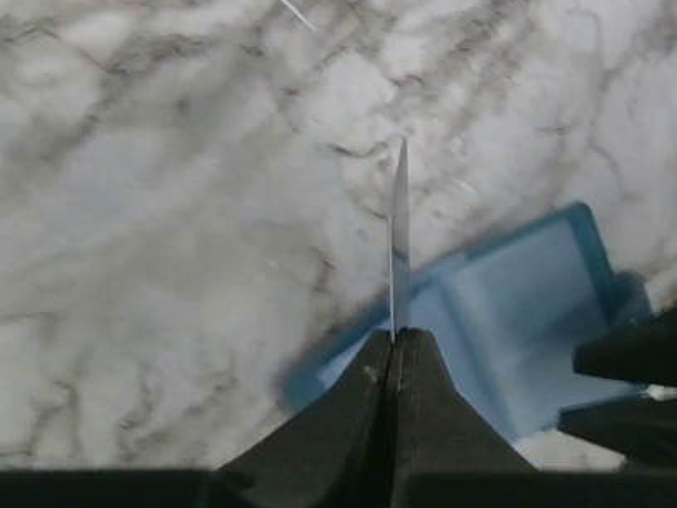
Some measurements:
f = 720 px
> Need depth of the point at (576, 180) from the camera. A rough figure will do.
354 mm
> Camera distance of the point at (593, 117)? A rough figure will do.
355 mm
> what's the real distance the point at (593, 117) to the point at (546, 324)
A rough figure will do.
110 mm
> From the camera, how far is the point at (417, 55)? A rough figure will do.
303 mm
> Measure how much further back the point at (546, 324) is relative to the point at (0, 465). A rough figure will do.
91 mm
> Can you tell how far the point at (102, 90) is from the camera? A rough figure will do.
249 mm
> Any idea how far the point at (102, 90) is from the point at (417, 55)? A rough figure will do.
127 mm
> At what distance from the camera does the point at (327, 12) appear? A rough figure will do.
283 mm
